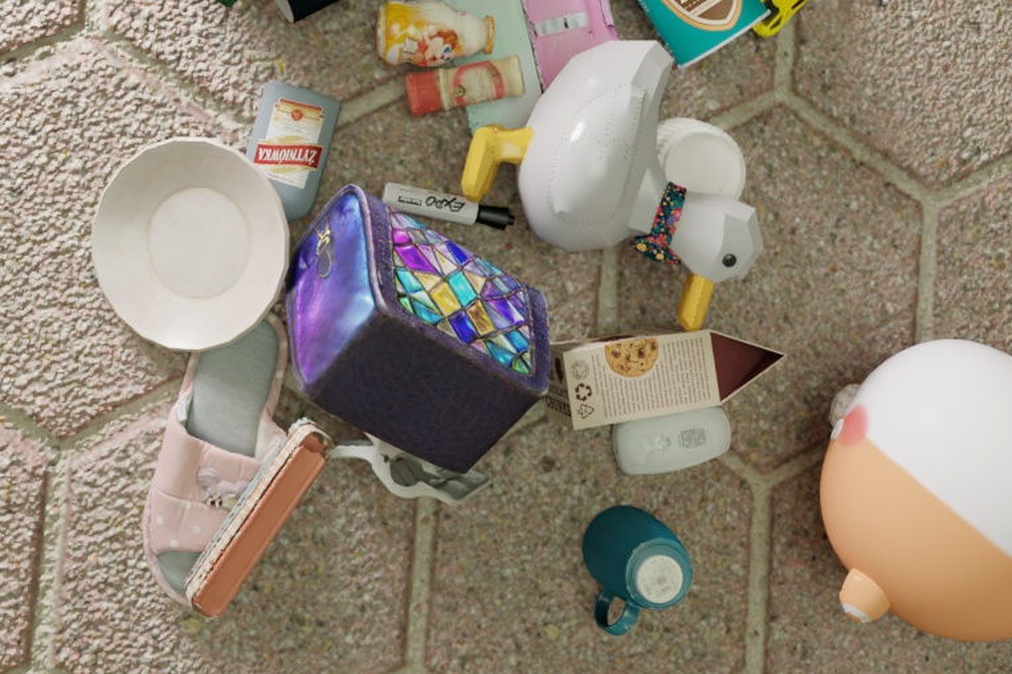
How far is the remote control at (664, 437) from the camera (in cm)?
116.4
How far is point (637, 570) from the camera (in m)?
1.071
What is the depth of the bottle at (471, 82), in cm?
112.8
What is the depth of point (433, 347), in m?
0.980
